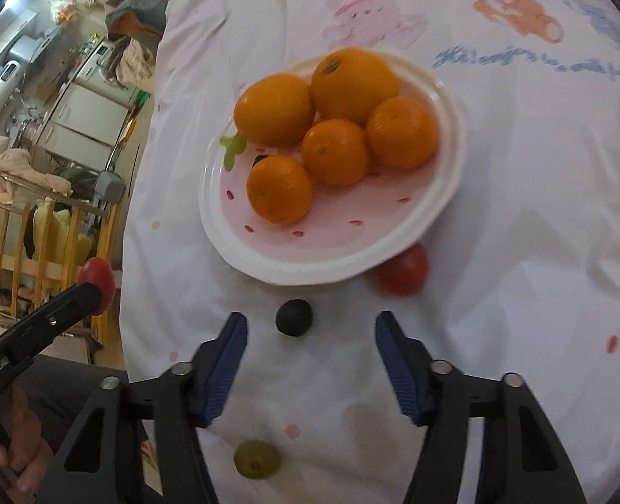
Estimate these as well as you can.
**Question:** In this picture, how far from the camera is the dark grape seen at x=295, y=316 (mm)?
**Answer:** 153 millimeters.

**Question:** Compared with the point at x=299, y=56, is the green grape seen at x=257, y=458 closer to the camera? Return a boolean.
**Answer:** True

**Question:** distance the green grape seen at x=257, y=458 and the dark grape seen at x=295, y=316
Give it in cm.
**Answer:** 9.7 centimeters.

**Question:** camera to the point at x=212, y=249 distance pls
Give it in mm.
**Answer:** 203 millimeters.

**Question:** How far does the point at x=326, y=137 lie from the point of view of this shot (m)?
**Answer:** 0.143 meters.

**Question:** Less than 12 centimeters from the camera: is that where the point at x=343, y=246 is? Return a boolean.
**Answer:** False

